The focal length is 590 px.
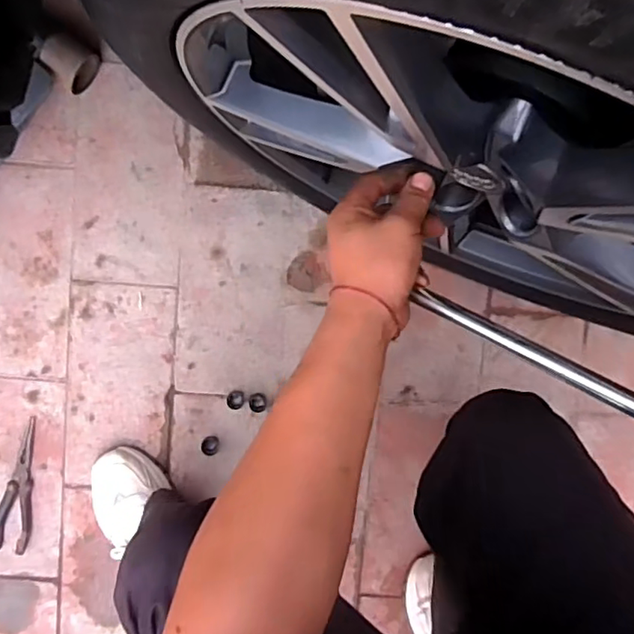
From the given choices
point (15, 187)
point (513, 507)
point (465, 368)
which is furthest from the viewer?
point (465, 368)

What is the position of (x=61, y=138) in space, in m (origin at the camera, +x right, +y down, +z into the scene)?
(-0.356, -0.248, 0.807)

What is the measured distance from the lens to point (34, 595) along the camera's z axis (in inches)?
32.21

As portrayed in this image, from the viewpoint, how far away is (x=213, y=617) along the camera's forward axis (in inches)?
12.05

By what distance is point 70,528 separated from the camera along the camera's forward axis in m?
0.83

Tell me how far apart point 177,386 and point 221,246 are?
211 millimetres

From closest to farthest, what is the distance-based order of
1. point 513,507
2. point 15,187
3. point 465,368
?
point 513,507, point 15,187, point 465,368

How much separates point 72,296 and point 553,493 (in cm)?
64.8

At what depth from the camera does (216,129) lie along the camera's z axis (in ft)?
2.05

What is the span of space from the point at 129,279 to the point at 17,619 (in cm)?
53.5

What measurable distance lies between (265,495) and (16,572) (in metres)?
0.68

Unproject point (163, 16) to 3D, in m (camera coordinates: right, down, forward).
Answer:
(-0.100, -0.193, 0.383)

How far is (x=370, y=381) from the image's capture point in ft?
1.31

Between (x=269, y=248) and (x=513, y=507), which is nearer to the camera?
(x=513, y=507)

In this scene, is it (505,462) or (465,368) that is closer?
(505,462)

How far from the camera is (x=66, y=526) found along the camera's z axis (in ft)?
2.72

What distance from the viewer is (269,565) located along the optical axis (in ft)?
1.06

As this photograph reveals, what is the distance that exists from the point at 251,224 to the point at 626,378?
23.99 inches

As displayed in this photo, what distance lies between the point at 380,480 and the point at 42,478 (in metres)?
0.50

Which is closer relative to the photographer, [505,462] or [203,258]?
[505,462]

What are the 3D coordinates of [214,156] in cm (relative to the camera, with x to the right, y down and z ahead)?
(-14.4, -22.3, 82.3)

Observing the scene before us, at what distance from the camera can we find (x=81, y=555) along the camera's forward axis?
83.2 centimetres

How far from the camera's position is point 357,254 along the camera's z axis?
1.375 ft
